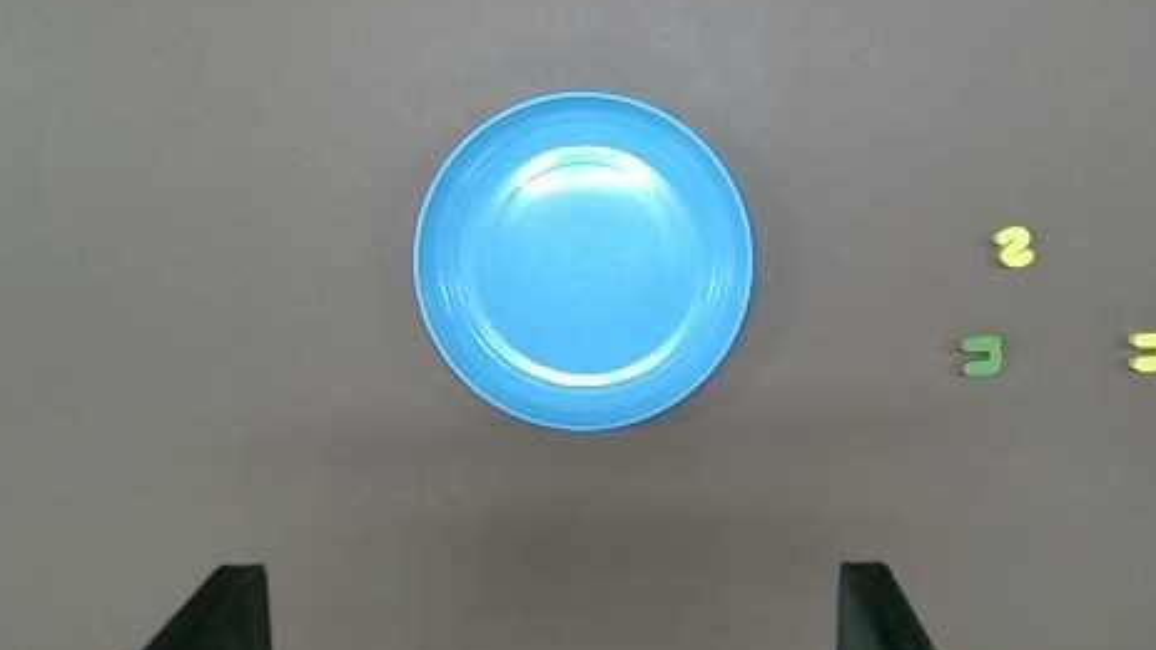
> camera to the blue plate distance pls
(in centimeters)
58
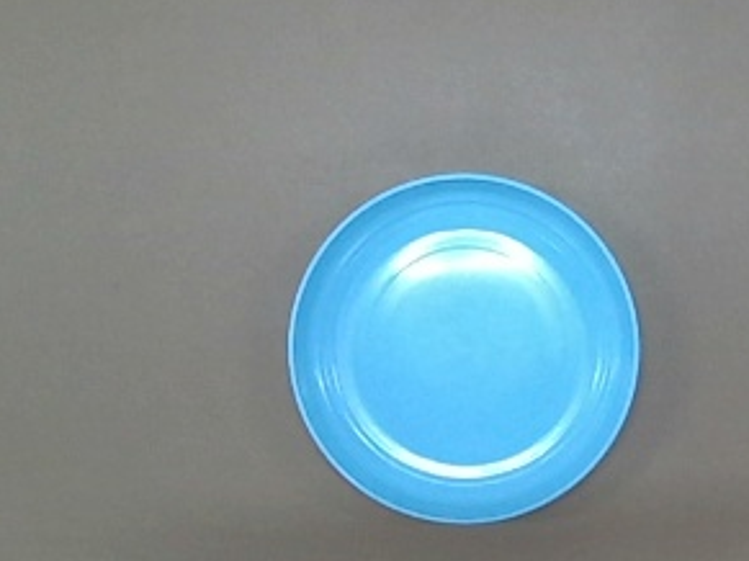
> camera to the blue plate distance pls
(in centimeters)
58
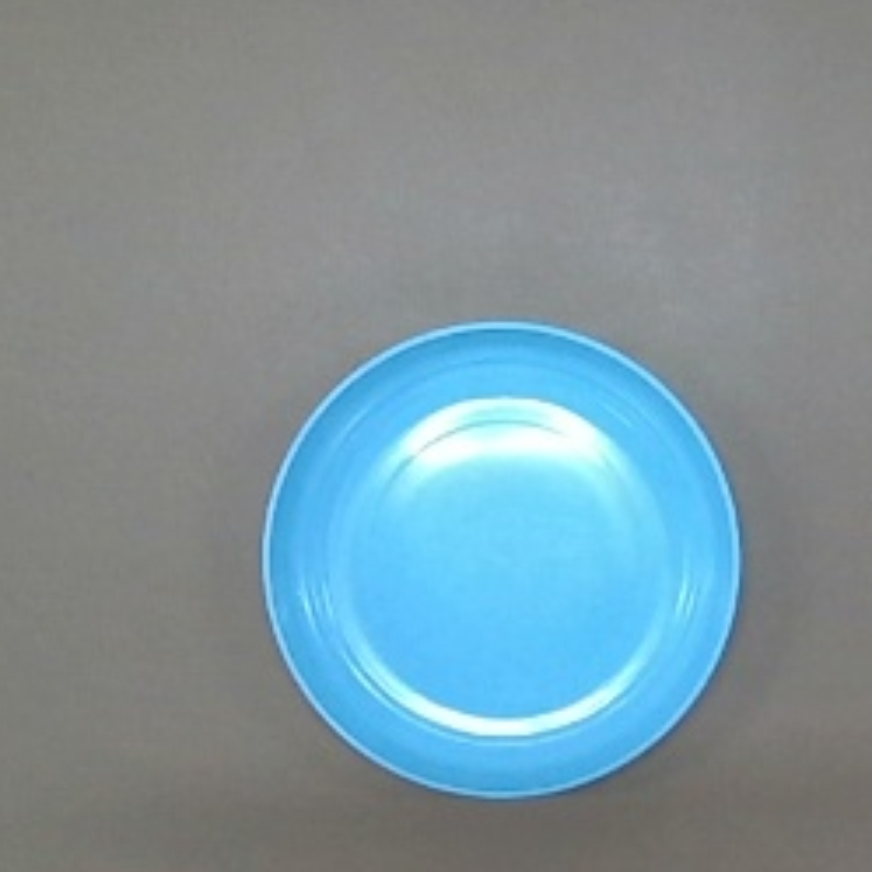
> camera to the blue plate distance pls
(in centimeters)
58
